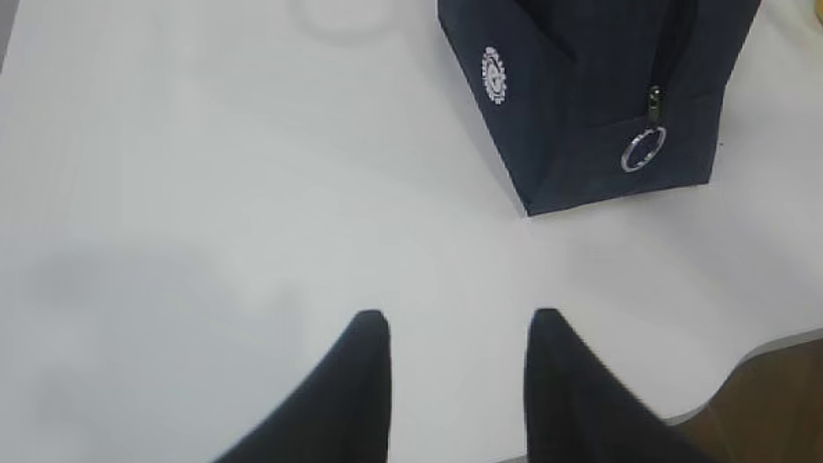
Should the end effector go left or right so it's aligned with the white round logo?
=> Right
Along the approach direction, how far is the white round logo past the fingertips? In centimetres, please.
=> 30.5 cm
